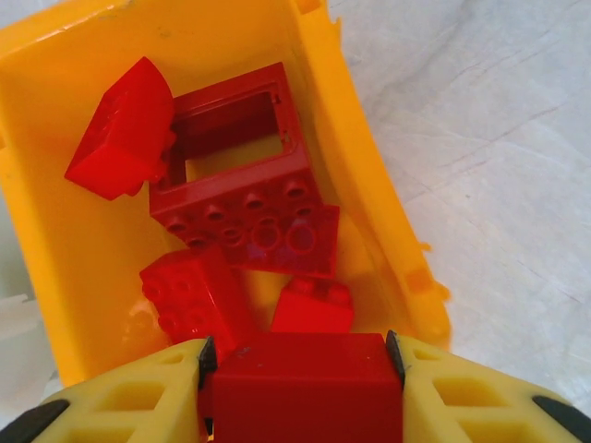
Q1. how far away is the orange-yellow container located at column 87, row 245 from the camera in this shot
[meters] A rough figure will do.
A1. 0.13 meters

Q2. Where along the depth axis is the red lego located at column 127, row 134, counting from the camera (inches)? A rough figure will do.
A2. 5 inches

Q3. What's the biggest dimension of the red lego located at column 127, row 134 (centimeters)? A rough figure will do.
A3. 5 centimeters

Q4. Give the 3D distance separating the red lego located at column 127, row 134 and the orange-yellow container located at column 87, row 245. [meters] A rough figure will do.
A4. 0.04 meters

